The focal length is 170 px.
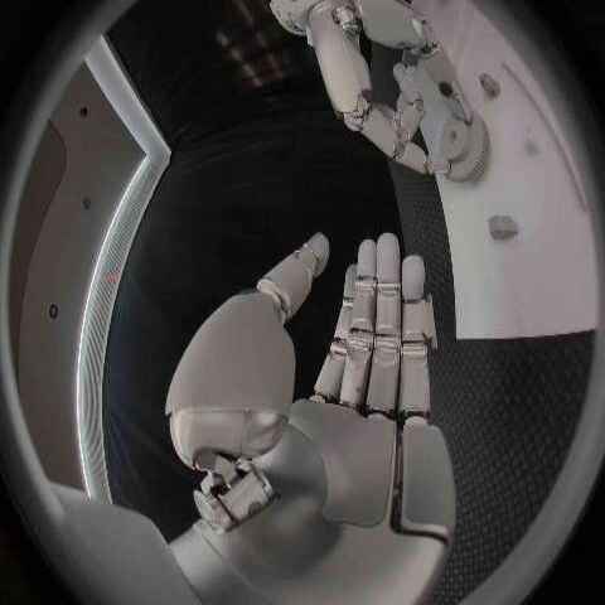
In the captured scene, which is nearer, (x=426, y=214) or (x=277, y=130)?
(x=426, y=214)

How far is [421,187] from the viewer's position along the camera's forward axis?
223 millimetres

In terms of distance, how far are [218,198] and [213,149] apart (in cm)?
56.3

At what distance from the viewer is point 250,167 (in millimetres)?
898

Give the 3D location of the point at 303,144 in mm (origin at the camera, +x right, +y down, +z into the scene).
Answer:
(-14, -757, 855)

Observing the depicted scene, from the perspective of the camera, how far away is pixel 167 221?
2.870 ft

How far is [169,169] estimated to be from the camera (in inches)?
42.10

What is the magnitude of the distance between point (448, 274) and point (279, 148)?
1.082 metres

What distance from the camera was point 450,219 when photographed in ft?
0.507

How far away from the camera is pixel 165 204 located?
0.930 meters

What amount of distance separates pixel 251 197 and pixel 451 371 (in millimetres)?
962

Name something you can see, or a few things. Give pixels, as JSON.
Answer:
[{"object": "board", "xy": [528, 276]}, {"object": "gear", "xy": [461, 153]}]

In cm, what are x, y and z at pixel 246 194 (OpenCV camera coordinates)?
(-32.2, -47.4, 83.3)

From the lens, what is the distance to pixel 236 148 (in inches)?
38.95

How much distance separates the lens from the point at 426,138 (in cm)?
17.7

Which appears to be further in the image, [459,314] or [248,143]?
[248,143]

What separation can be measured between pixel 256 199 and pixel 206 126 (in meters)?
1.081

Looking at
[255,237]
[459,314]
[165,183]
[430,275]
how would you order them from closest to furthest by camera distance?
[459,314] < [430,275] < [255,237] < [165,183]
